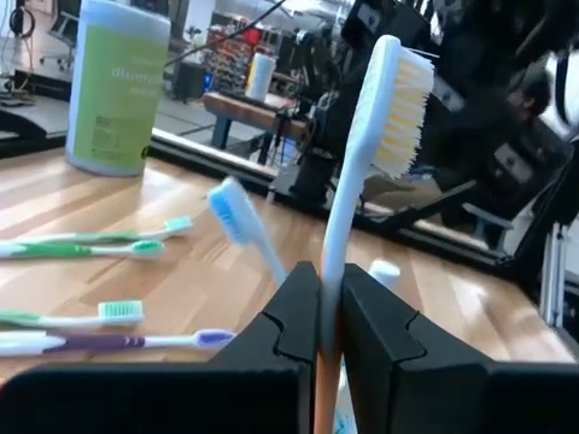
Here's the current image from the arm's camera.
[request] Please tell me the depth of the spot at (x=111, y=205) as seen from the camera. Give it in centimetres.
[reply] Looks like 50.3 centimetres.
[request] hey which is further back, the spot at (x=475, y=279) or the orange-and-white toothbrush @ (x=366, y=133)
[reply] The spot at (x=475, y=279), it's more distant.
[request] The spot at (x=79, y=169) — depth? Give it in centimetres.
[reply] The spot at (x=79, y=169) sits about 57.7 centimetres away.
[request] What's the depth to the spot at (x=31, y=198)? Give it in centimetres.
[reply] Approximately 45.9 centimetres.
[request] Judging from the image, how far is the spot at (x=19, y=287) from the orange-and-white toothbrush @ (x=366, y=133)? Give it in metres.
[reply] About 0.351 metres, straight-line.
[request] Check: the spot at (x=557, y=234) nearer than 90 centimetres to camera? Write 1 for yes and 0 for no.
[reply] 1
